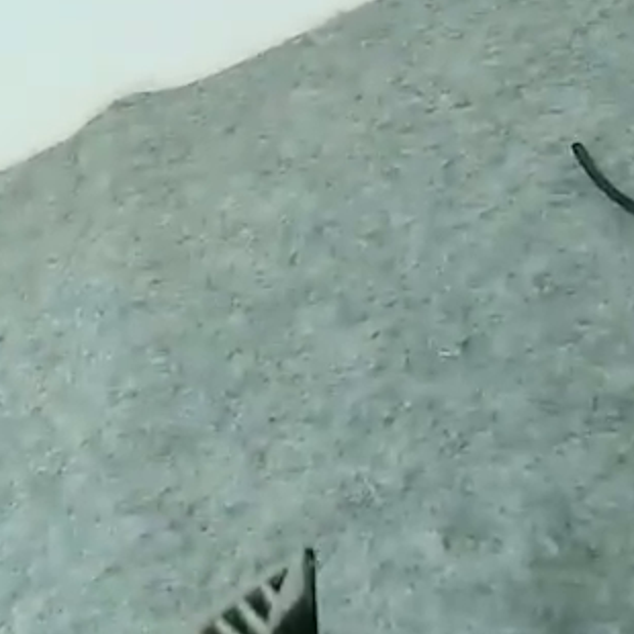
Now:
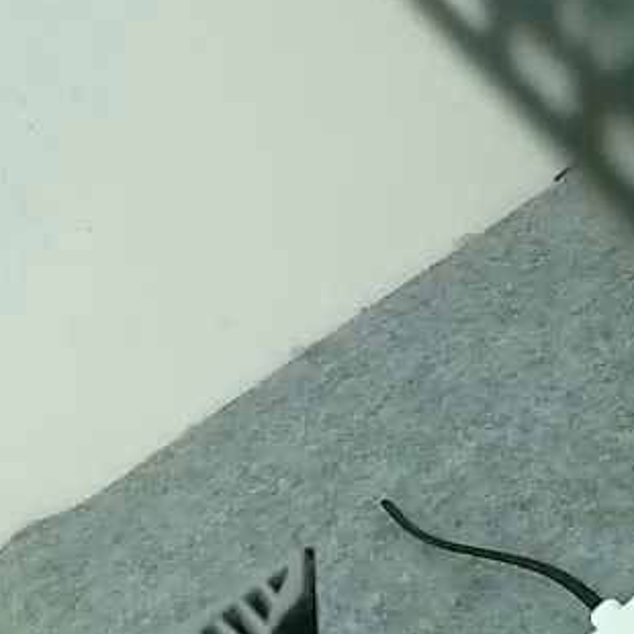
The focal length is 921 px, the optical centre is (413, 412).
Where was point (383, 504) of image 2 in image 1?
[573, 148]
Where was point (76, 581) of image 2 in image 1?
[175, 170]
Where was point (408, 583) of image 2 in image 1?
[586, 256]
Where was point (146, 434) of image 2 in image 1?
[284, 13]
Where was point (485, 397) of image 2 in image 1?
out of view
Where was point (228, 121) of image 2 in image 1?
out of view
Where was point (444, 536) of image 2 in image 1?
out of view
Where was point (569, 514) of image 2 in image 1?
out of view
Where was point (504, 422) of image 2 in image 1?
out of view
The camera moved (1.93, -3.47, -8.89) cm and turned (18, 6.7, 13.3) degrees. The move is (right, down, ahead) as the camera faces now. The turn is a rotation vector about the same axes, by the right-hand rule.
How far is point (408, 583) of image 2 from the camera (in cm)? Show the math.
Same point in image 1: (586, 256)
Lens distortion: small
Corrected for the turn = (586, 256) rotated by (-18, -6.7, -13.3) degrees = (469, 523)
Parallax in x = 469 - 408 = 61 px
Pixels from centre = 469 - 413 = 56 px
Depth = (focal length · move right - pixels from centre · move ahead) / parallax = (921 · 1.93 - 56 · (-8.89)) / 61 = (1777.53 - (-497.84)) / 61 = 2275.37 / 61 = 37.3 cm
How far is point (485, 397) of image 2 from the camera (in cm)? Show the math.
Same point in image 1: out of view, so can't triangulate
Depth by eye ≈ 44.3 cm
